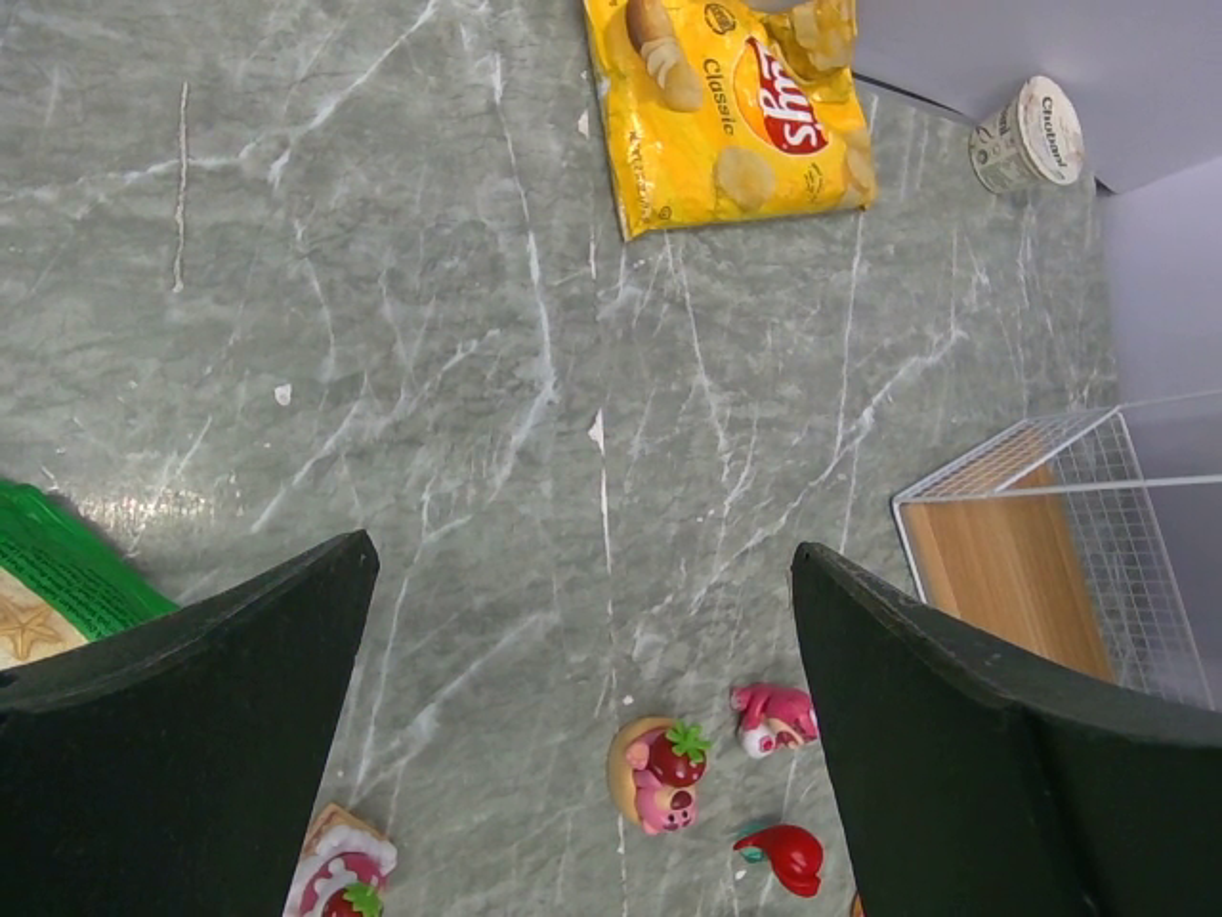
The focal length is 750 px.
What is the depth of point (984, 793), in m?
0.071
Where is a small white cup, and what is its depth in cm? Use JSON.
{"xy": [1032, 134], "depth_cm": 62.5}
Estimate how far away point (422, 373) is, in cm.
40.7
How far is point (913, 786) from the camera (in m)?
0.088
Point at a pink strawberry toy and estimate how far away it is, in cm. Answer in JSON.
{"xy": [667, 770], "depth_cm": 40.3}
